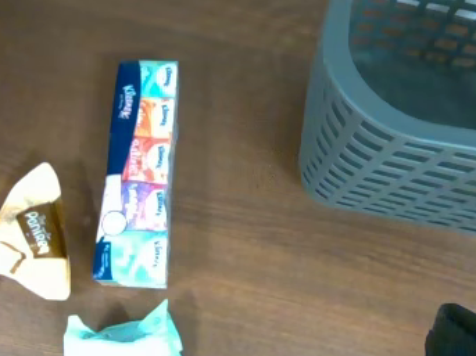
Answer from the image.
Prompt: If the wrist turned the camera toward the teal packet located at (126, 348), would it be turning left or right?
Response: Left

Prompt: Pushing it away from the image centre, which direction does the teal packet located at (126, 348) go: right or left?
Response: Left

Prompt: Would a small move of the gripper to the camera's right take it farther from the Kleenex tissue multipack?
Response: Yes

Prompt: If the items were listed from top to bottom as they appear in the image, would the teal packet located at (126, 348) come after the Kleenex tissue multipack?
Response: Yes

